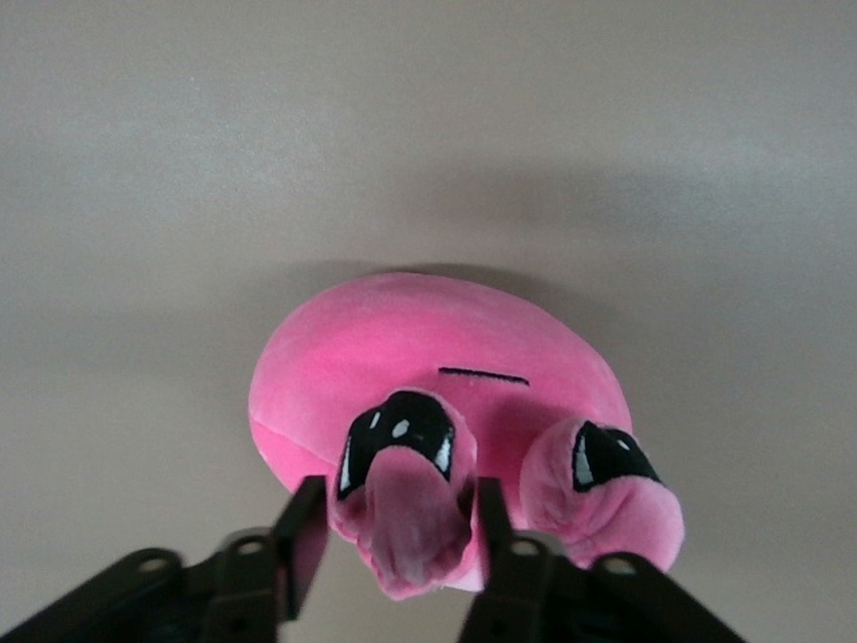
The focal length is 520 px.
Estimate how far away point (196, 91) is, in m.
0.28
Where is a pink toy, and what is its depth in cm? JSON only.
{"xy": [528, 409], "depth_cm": 18.9}
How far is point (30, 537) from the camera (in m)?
0.35
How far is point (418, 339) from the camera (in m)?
0.20
